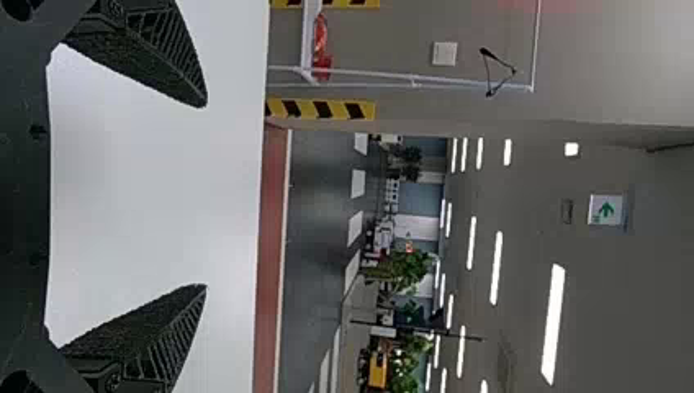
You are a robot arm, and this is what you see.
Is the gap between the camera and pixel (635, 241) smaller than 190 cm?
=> No.
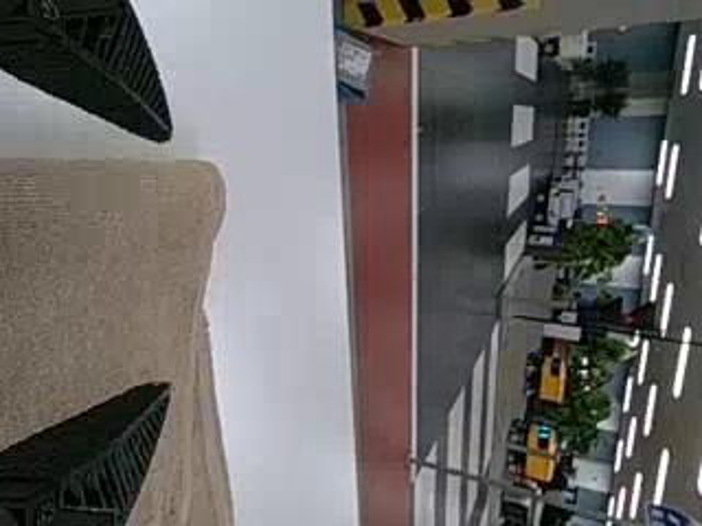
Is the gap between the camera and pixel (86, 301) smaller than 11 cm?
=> No.
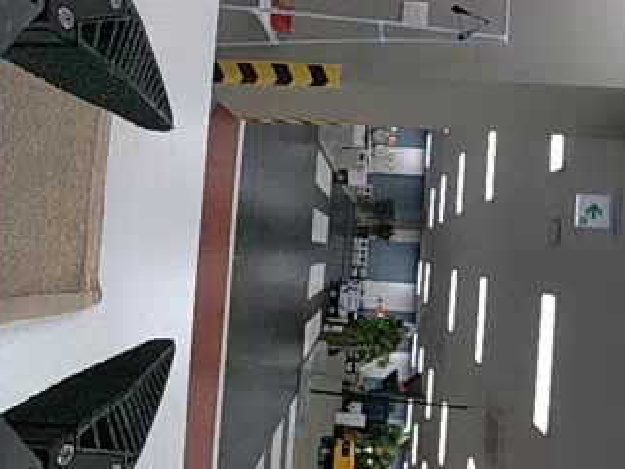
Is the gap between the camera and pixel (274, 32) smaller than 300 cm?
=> Yes.
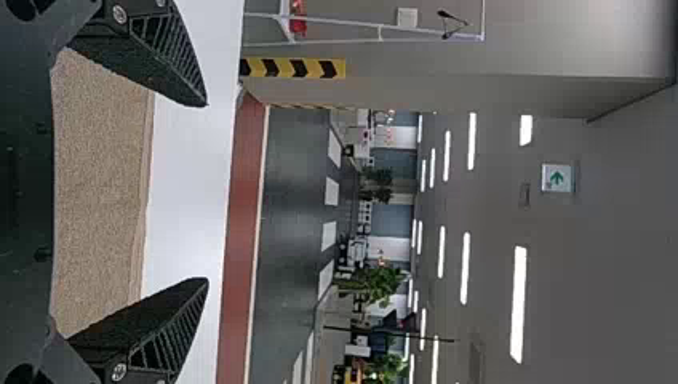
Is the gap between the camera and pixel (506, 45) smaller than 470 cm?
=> Yes.
